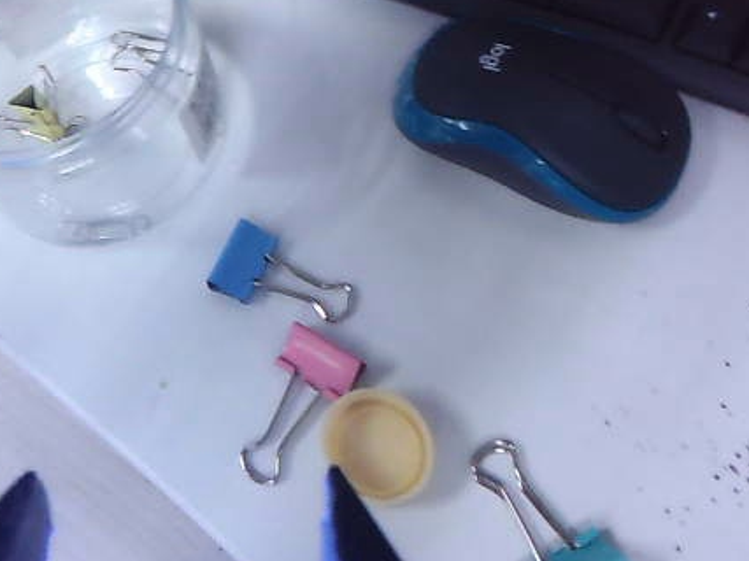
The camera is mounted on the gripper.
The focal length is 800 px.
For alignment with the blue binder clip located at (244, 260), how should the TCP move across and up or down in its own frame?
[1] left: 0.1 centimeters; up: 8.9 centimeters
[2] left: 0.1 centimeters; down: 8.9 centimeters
2

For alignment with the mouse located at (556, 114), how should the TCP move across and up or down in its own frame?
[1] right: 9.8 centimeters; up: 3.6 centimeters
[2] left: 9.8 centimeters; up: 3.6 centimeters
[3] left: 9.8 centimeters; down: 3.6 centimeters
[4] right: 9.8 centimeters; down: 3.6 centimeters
4

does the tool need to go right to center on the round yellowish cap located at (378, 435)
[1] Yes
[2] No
1

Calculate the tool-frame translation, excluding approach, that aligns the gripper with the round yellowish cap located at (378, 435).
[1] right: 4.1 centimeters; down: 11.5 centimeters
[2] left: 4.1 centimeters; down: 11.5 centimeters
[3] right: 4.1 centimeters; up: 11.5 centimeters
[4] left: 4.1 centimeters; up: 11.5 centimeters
1

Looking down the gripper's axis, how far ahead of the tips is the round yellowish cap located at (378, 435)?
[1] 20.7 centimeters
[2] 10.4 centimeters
2

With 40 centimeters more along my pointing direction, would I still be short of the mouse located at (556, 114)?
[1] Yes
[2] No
2

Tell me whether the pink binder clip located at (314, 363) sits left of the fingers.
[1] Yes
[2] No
2

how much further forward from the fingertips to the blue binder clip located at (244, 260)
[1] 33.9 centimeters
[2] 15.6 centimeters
2

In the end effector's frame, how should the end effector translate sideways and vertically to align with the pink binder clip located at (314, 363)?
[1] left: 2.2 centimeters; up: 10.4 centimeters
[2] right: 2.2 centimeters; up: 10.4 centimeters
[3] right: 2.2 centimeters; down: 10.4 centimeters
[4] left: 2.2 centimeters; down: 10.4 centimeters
3

